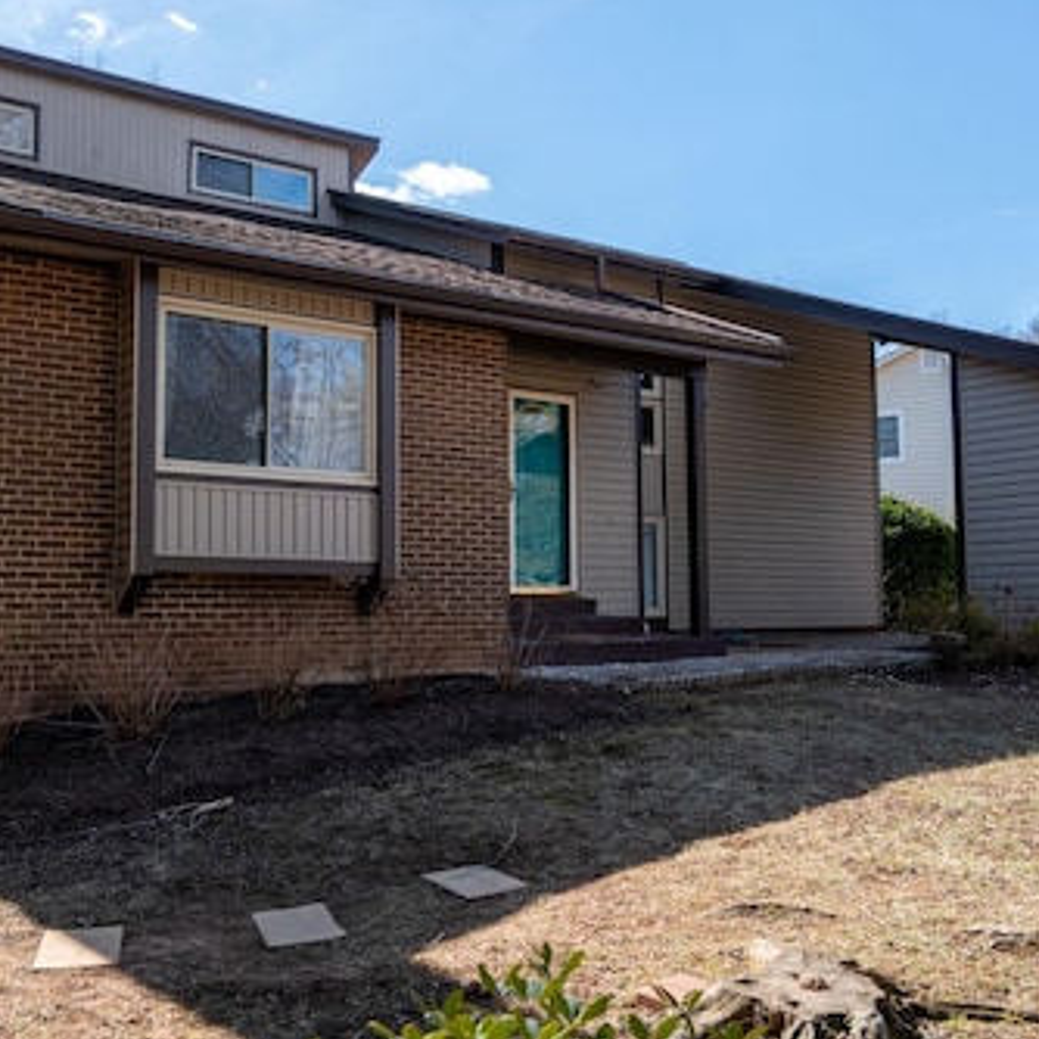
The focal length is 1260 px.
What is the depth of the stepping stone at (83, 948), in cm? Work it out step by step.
Edge pixels: (35, 952), (123, 946)
Physical span ≈ 31.4 cm
Span in pixels = √((123 − 35)² + (952 − 946)²) = 88 px
Depth = focal length × physical span ÷ span in pixels = 1260 × 31.4 ÷ 88 = 449.6 cm
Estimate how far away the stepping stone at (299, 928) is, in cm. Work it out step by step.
Edge pixels: (257, 931), (336, 920)
Physical span ≈ 29.9 cm
Span in pixels = √((336 − 257)² + (931 − 920)²) = 80 px
Depth = focal length × physical span ÷ span in pixels = 1260 × 29.9 ÷ 80 = 470.9 cm
